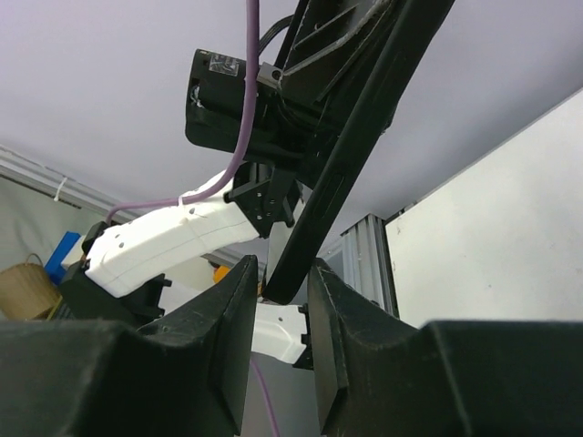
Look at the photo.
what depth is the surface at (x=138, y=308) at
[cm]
40.0
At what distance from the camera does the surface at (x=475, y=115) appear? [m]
0.547
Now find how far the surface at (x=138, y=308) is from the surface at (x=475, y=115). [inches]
21.4
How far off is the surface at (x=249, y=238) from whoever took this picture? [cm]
34.1
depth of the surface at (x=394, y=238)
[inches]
25.2
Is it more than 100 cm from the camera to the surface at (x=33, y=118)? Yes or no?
no
